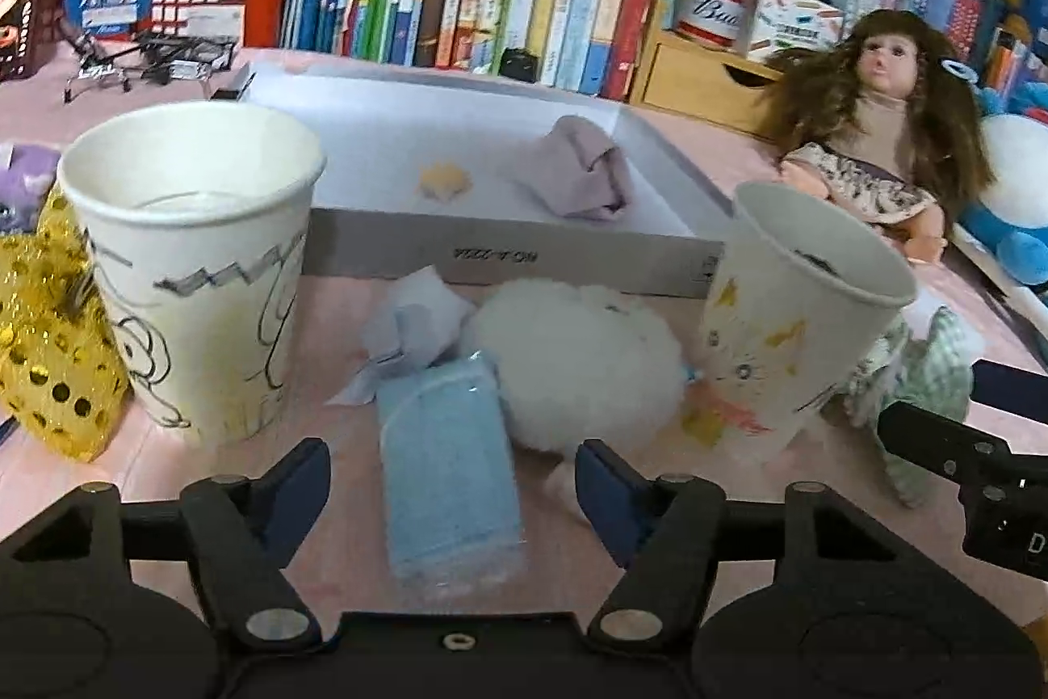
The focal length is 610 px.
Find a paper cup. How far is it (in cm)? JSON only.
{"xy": [230, 216], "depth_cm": 12.7}
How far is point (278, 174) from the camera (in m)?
0.175
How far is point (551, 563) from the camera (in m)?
0.168
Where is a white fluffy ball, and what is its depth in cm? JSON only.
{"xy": [584, 361], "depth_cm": 18.6}
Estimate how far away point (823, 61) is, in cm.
50.0
